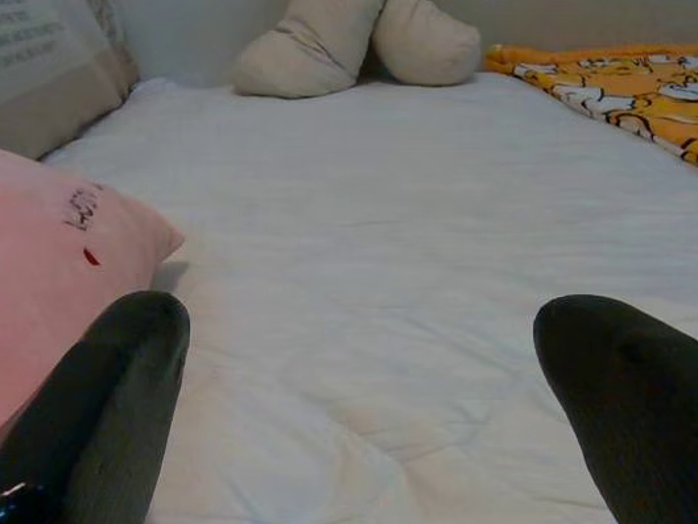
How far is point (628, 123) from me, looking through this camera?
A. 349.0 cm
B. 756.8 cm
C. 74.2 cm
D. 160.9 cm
C
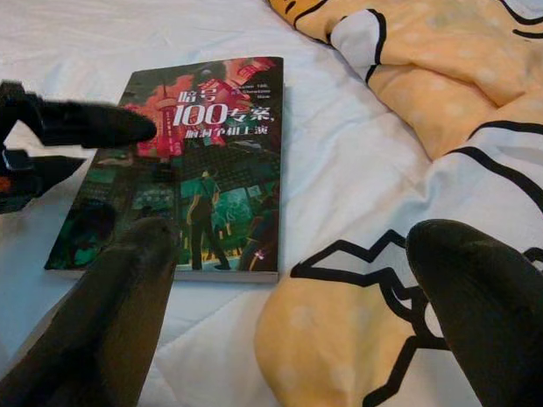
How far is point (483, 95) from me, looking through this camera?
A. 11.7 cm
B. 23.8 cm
B
